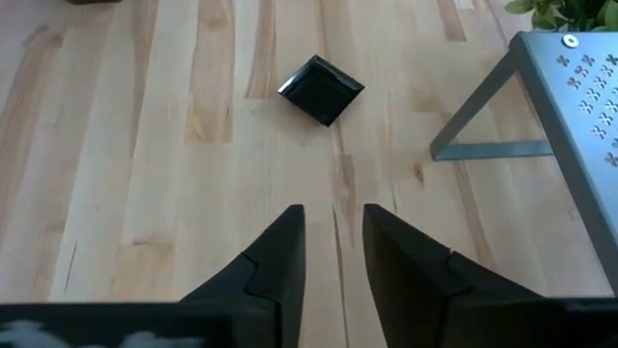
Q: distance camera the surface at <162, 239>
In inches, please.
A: About 12.0 in.
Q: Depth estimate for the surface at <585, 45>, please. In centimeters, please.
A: About 22.1 cm.
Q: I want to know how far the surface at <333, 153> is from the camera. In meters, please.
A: About 0.350 m.
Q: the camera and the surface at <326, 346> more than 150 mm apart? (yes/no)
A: Yes.
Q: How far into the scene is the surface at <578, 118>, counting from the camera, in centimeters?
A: About 19.8 cm.
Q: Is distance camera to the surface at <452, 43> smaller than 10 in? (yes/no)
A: No.
